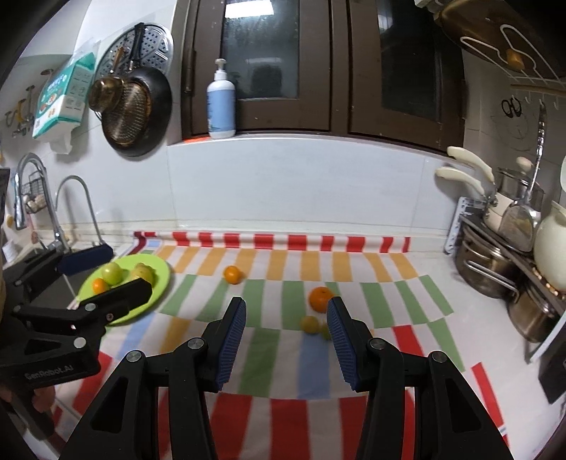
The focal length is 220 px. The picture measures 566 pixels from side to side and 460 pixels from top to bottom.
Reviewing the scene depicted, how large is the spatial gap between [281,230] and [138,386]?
0.446 m

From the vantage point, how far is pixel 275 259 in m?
0.457

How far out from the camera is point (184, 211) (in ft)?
1.582

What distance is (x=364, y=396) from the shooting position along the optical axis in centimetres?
19.8

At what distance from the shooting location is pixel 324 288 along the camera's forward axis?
328 mm

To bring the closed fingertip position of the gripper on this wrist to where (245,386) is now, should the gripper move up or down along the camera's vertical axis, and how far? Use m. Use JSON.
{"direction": "down", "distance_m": 0.132}

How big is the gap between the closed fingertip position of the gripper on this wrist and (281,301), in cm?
22.8

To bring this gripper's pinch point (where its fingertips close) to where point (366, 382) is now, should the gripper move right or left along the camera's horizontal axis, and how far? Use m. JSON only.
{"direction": "right", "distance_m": 0.027}

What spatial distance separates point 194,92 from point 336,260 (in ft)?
1.713

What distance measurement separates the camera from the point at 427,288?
1.144ft

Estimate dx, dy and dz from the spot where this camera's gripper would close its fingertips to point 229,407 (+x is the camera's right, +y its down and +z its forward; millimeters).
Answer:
(-64, 147, 59)

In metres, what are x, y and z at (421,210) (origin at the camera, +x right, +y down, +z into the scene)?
(0.331, -0.081, 0.456)

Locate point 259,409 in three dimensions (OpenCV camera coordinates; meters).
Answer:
(-0.030, 0.183, 0.189)

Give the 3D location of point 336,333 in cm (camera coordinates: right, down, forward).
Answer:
(2.5, 4.4, 9.9)

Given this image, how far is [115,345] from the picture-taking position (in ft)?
0.752

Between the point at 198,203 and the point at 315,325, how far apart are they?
36.9cm

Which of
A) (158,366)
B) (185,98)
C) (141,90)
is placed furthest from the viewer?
(185,98)

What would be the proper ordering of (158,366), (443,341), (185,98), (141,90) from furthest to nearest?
(185,98) > (141,90) > (443,341) > (158,366)

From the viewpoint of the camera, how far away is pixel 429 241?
476 millimetres

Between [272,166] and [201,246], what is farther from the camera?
[201,246]

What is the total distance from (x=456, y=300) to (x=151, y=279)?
59.2 centimetres

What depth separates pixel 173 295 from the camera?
0.345 m

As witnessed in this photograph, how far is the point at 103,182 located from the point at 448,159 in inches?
36.49

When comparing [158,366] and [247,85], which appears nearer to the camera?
[158,366]

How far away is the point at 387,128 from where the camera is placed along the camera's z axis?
42.7cm

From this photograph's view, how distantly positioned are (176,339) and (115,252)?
39.0 centimetres
